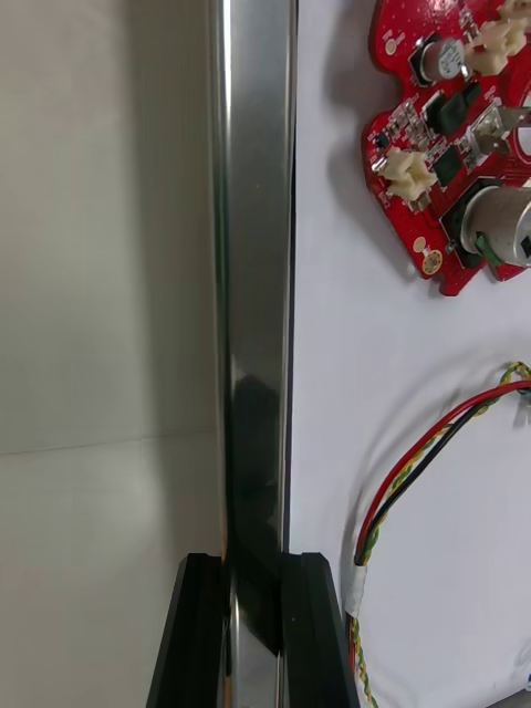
the round red circuit board at <454, 145> camera range ... 0.110 metres.
the surface at <320, 292> distance to camera ... 0.113 metres.
the surface at <27, 143> depth from viewpoint ... 0.083 metres.
the round red circuit board at <454, 145> ↔ the surface at <27, 143> distance ... 0.099 metres.
